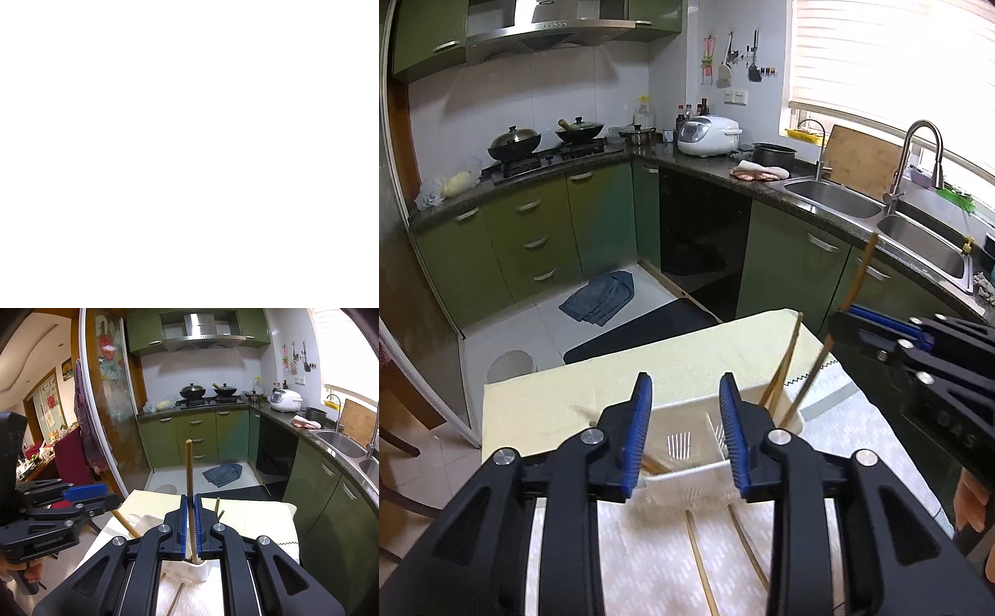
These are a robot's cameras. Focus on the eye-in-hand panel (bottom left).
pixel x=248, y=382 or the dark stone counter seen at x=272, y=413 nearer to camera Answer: the dark stone counter seen at x=272, y=413
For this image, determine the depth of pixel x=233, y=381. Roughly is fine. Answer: 1.8 m
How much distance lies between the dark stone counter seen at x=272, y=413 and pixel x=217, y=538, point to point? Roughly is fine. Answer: 1.3 m
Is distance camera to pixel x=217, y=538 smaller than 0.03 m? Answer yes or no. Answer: no
